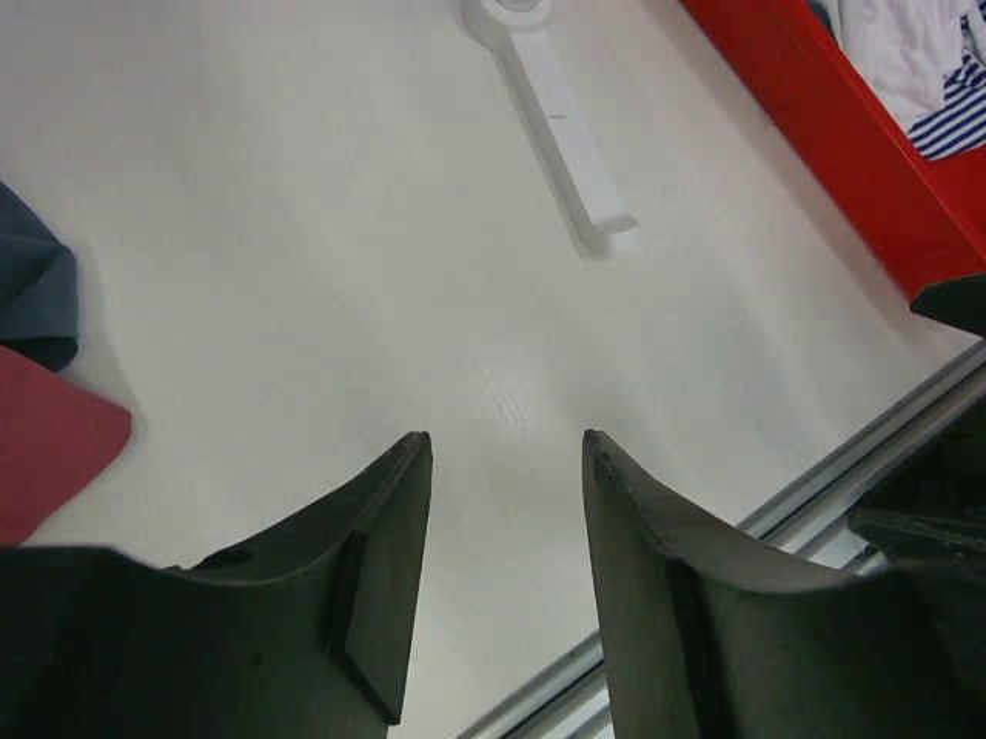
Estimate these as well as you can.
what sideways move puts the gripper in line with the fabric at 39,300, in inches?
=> left by 8.8
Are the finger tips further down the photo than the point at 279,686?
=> no
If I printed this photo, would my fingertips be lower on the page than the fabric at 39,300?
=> yes
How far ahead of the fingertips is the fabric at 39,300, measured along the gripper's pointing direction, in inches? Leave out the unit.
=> 4.9
